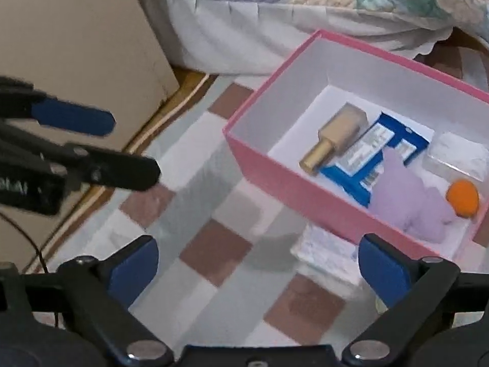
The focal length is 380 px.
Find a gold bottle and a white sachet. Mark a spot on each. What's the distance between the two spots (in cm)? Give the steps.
Gold bottle: pixel (332, 139), depth ≈ 46.6 cm
White sachet: pixel (327, 253), depth ≈ 40.0 cm
Difference across the image ≈ 12.8 cm
Depth difference = 46.6 - 40.0 = 6.6 cm
Distance = √(difference across the image² + depth difference²) = √(12.8² + 6.6²) = 14.4 cm
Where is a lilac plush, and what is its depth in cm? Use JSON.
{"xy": [408, 195], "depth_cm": 39.8}
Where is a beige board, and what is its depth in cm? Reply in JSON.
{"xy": [47, 17], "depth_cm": 38.8}
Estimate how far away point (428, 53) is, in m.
0.506
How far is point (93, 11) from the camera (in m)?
0.438
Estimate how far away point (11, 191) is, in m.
0.122
